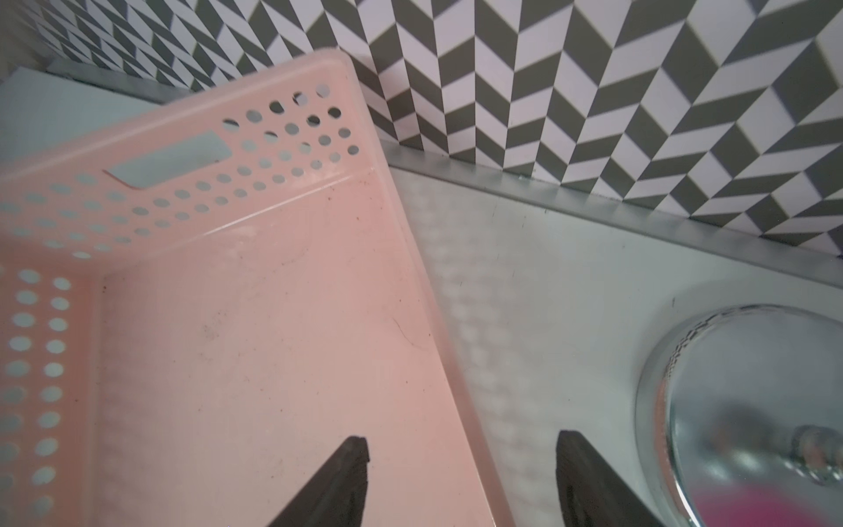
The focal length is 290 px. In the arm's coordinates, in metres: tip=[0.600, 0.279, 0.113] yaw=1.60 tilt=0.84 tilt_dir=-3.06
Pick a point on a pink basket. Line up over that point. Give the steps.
Pink basket: pixel (217, 308)
Spot straight below the gripper: (457, 423)
Error right in the picture: about -0.175 m
Error up in the picture: about 0.070 m
Picture right, in the arm's axes = (cos(yaw), sin(yaw)) = (cos(1.60), sin(1.60)) = (-0.029, 1.000)
Picture up, in the arm's axes = (-sin(yaw), cos(yaw)) = (-1.000, -0.029)
Move = error right * picture right + error up * picture up = -0.175 * (-0.029, 1.000) + 0.070 * (-1.000, -0.029) = (-0.065, -0.177) m
New position = tip + move = (0.600, 0.279) + (-0.065, -0.177) = (0.535, 0.102) m
Length of the move = sqrt((-0.065)^2 + (-0.177)^2) = 0.189 m
Lined up to begin with (within 0.02 m)? 0.189 >= 0.02, so no
